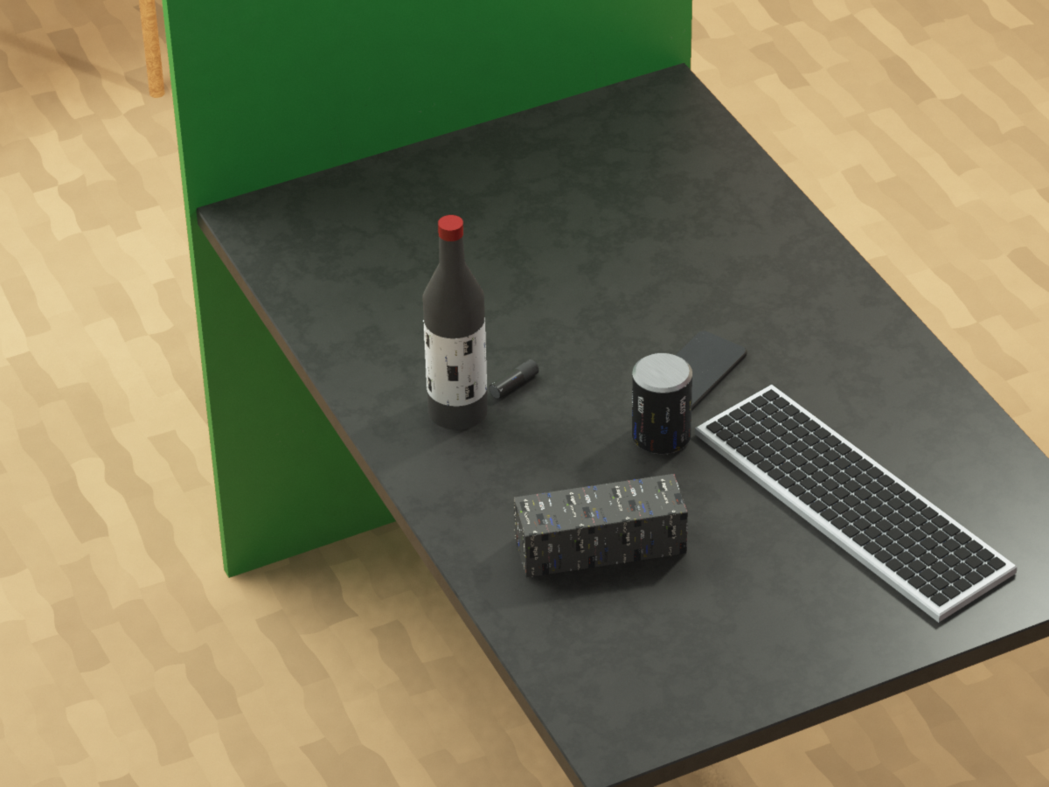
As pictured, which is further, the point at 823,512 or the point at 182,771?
the point at 182,771

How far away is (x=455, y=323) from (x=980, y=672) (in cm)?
117.5

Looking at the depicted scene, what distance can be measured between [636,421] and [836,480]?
0.258m

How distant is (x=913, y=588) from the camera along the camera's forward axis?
372.6 cm

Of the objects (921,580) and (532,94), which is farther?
(532,94)

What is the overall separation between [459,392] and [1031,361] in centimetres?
151.5

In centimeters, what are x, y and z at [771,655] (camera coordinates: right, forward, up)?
(28.8, 366.5, -30.5)

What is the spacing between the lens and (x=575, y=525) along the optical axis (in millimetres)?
3737

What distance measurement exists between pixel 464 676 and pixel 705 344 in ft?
2.604

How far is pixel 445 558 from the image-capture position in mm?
3797

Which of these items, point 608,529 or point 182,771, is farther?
point 182,771

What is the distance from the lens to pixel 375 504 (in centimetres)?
483.5

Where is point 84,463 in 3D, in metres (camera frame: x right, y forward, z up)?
(-0.698, 4.990, -0.110)

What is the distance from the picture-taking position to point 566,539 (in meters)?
3.740

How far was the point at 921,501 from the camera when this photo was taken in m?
3.835

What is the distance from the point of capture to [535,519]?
374.5 cm

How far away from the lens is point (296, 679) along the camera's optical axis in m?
4.625
